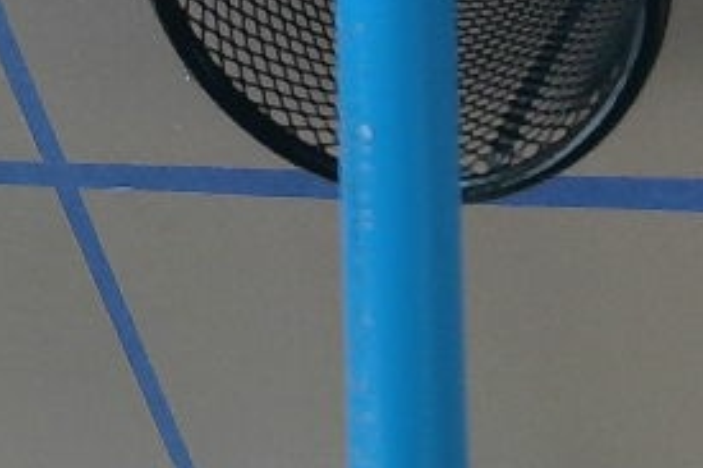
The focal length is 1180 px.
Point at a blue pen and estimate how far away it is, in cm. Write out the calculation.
Position in the image: (405, 303)
Endpoints: (347, 344), (464, 340)
Size in the image = √((464 − 347)² + (344 − 340)²) = 117 px
True size ≈ 1.4 cm
Distance from the camera = focal length × true size ÷ size in the image = 1180 × 1.4 ÷ 117 = 14.1 cm
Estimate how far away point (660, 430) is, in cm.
35.7
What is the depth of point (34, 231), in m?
0.429
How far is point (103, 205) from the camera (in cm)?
40.6
